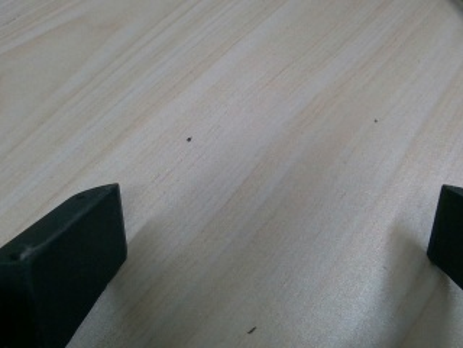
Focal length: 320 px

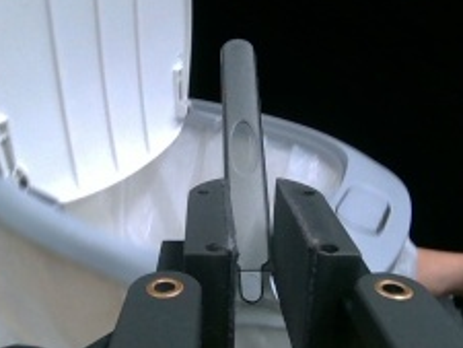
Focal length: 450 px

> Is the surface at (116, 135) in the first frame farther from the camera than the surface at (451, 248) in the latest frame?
no
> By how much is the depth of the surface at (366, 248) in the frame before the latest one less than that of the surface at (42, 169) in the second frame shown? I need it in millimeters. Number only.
121
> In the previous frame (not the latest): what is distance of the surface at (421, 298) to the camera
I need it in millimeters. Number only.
89
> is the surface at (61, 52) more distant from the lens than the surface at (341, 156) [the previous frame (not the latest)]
yes
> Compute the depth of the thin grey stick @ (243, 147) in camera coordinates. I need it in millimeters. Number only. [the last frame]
113
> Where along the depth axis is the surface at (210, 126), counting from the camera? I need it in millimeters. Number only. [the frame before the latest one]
120
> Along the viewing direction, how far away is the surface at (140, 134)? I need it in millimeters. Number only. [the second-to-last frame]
120
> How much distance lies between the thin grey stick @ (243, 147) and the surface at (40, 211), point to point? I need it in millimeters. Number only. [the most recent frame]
107
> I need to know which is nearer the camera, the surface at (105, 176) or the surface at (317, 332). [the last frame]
surface at (317, 332)
